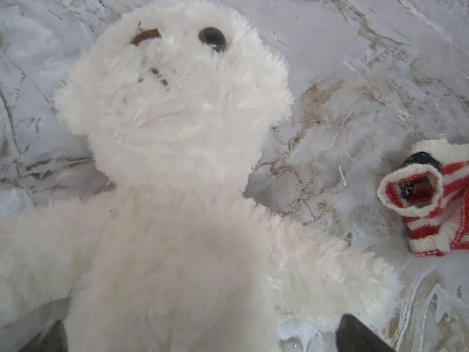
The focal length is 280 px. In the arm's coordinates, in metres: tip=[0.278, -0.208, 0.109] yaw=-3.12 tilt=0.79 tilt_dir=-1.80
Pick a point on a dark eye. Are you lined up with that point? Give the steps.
Dark eye: at (212, 36)
Spot straight below the gripper: (185, 327)
Error right in the picture: about 0.009 m
Error up in the picture: about 0.125 m
Picture right, in the arm's axes = (cos(yaw), sin(yaw)) = (cos(-3.12), sin(-3.12)) = (-1.000, -0.022)
Picture up, in the arm's axes = (-sin(yaw), cos(yaw)) = (0.022, -1.000)
Move = error right * picture right + error up * picture up = 0.009 * (-1.000, -0.022) + 0.125 * (0.022, -1.000) = (-0.006, -0.125) m
Goal = tip + move = (0.278, -0.208) + (-0.006, -0.125) = (0.272, -0.333) m
Distance to move = sqrt((-0.006)^2 + (-0.125)^2) = 0.125 m
Lined up (within 0.02 m)? 0.125 >= 0.02, so no
